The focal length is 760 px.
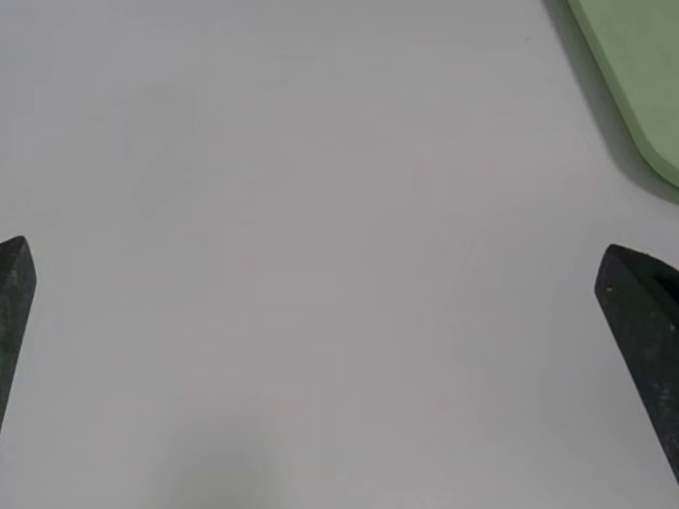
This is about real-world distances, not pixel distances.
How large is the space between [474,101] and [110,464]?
0.224 metres

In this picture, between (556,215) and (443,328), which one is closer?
(443,328)

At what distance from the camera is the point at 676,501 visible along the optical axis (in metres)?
0.246

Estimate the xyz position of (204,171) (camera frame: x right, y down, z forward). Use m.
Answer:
(-0.058, -0.035, 0.320)

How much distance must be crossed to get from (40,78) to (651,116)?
10.92 inches

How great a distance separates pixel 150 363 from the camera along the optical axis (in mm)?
264

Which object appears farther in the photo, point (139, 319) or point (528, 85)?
point (528, 85)

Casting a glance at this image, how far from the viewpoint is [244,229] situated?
0.992 ft

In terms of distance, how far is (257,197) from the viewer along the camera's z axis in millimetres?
313

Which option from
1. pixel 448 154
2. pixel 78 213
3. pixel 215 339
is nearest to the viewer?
pixel 215 339

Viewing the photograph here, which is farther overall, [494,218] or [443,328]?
[494,218]

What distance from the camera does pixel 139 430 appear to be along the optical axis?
24.8cm

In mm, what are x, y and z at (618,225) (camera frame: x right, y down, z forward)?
(109, -11, 313)

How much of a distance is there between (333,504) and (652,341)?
5.85 inches

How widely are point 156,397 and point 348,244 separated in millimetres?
96

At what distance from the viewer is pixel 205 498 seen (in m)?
0.236

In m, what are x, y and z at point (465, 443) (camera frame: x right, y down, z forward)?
(0.040, 0.062, 0.253)

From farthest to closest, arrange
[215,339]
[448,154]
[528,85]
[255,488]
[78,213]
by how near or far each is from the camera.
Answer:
[528,85], [448,154], [78,213], [215,339], [255,488]

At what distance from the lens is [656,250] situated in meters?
0.307

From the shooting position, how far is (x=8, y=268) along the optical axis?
107mm

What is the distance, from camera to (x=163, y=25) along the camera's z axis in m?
0.378

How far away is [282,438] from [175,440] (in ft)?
0.117

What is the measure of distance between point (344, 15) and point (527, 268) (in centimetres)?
16.9
